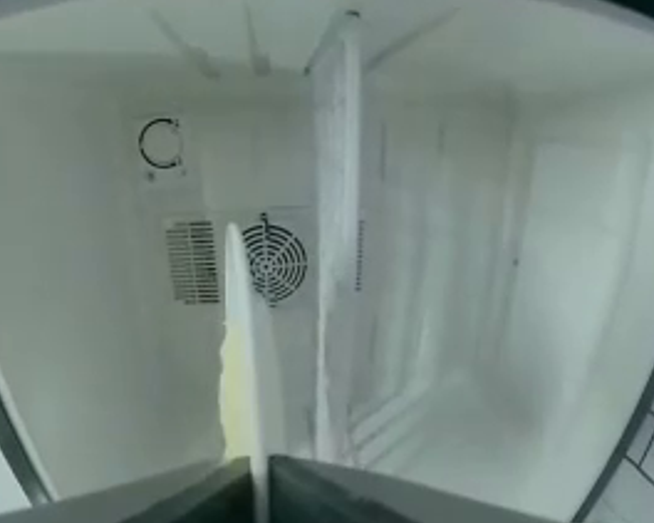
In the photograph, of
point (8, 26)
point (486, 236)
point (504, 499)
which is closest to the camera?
point (8, 26)

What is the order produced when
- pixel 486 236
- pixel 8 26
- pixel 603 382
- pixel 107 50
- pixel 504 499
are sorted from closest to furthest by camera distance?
pixel 8 26, pixel 107 50, pixel 603 382, pixel 504 499, pixel 486 236

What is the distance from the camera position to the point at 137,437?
0.970 feet

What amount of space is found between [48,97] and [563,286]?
0.403 metres

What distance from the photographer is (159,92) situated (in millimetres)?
287

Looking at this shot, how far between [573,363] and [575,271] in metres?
0.075

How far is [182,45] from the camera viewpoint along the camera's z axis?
179mm

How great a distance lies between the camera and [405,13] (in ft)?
0.490

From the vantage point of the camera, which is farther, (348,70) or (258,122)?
(258,122)

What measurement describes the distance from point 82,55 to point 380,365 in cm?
38.9

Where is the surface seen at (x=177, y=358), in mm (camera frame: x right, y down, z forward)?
(-164, 107, 381)

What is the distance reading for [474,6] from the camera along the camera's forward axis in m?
0.137

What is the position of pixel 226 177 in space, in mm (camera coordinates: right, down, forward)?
(-90, -78, 328)

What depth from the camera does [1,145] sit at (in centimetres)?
14.5

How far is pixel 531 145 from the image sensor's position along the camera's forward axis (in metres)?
0.323

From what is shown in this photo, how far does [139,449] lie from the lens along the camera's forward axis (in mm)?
298

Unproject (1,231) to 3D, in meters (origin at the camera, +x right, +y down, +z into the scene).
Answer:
(-0.167, -0.018, 0.150)

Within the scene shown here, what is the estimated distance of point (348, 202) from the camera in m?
0.182

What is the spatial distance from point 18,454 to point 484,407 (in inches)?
17.19

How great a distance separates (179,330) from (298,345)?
129mm

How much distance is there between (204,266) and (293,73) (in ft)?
0.642

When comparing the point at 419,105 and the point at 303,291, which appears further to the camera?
the point at 303,291

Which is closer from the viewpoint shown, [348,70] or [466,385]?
[348,70]
